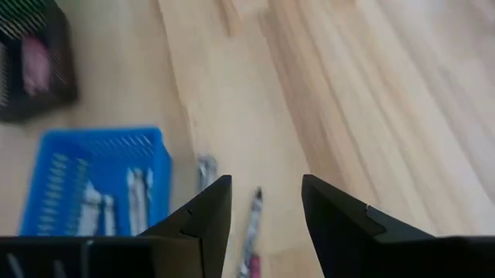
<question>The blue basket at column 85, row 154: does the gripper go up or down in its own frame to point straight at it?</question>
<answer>It's down in the gripper's frame.</answer>
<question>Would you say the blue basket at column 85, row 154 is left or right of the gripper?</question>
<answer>Pretty sure it's left.</answer>
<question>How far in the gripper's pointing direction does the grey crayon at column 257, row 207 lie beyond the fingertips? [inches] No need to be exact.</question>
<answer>I'd say 4 in.</answer>
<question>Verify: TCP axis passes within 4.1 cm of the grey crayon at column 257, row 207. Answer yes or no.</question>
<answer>no</answer>
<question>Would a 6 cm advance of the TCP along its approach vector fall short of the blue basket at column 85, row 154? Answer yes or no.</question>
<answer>yes</answer>
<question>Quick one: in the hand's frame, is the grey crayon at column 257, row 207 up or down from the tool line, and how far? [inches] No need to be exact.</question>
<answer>The gripper should go 4 in down.</answer>
